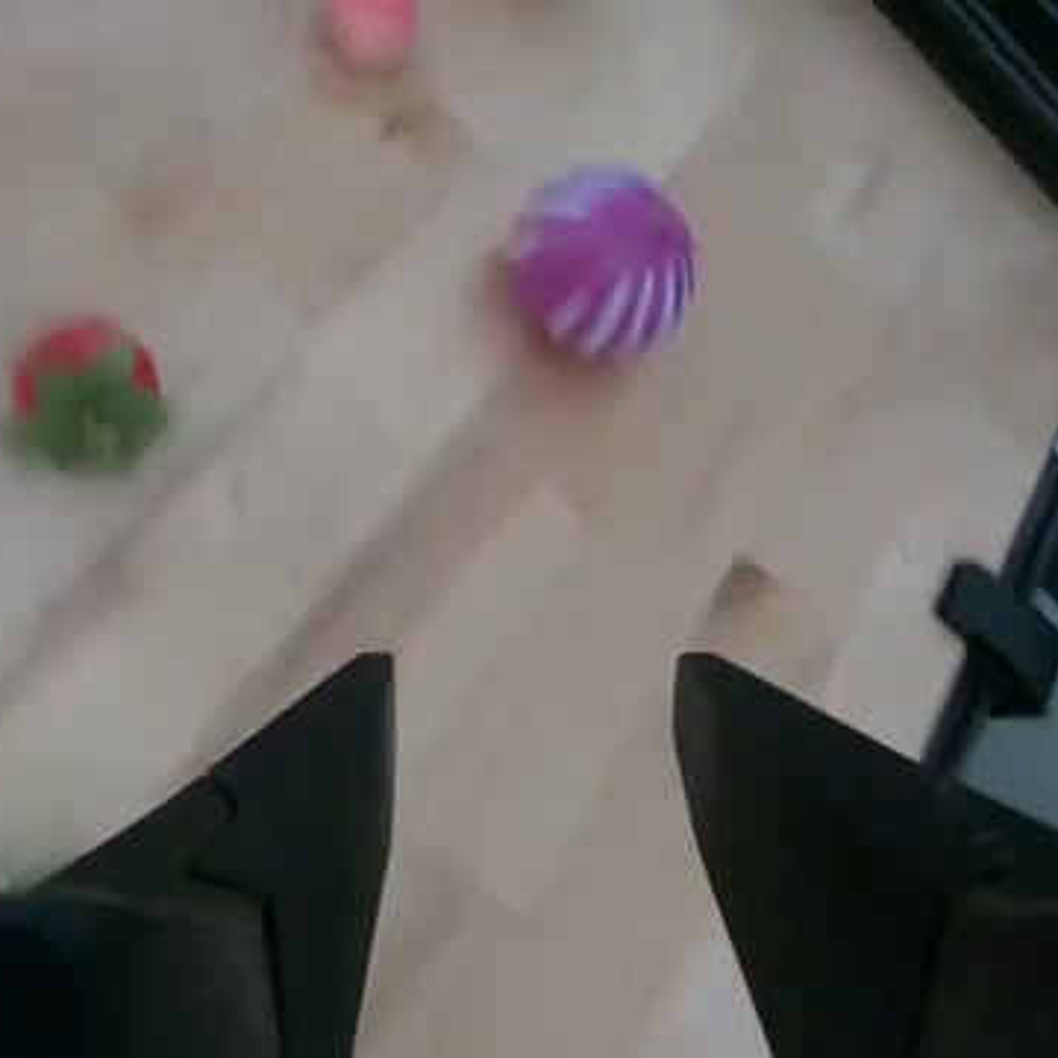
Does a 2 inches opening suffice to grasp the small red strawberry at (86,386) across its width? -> yes
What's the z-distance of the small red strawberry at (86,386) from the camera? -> 8.0 inches
